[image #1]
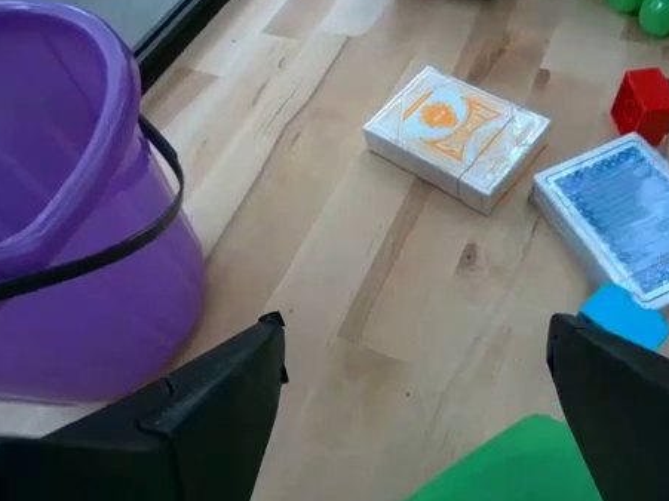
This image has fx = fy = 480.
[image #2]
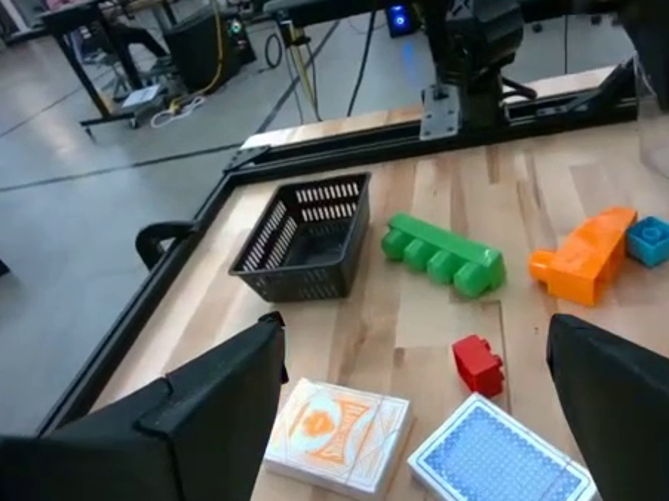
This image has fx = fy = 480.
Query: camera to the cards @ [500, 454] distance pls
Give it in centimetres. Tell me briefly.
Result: 27.4 centimeters, roughly.
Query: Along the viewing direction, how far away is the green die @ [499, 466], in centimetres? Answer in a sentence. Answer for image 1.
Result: It's roughly 13.4 centimeters from the lens.
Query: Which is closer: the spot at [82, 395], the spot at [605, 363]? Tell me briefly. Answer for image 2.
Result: The spot at [605, 363], it seems.
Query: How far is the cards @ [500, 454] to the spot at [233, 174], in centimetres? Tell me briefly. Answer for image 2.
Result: ~55.7 centimeters
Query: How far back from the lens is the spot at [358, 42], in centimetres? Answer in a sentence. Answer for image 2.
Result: I'd estimate 424.5 centimeters.
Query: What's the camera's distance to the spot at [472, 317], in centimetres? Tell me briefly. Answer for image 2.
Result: About 38.5 centimeters.
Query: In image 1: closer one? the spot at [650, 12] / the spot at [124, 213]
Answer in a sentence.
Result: The spot at [124, 213] is the nearer one.
